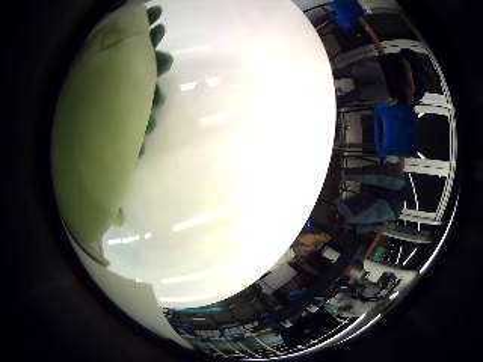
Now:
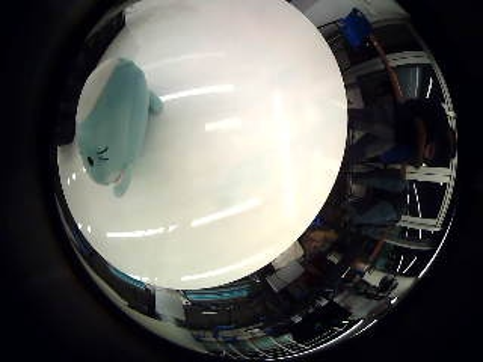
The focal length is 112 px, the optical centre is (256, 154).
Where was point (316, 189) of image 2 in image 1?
[263, 242]
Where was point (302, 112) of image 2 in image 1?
[204, 105]
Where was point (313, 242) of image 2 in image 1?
[303, 246]
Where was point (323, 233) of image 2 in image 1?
[314, 236]
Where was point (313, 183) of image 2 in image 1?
[253, 238]
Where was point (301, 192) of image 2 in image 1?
[226, 254]
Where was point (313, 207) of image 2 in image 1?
[262, 261]
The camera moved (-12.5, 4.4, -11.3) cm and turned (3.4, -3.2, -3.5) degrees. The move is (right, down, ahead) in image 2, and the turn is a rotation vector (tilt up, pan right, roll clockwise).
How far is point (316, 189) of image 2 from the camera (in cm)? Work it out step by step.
Same point in image 1: (263, 242)
Lens distortion: too large to triangulate
Depth ≈ 22.7 cm
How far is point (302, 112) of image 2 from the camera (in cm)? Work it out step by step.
Same point in image 1: (204, 105)
Lens distortion: too large to triangulate
Depth ≈ 20.0 cm
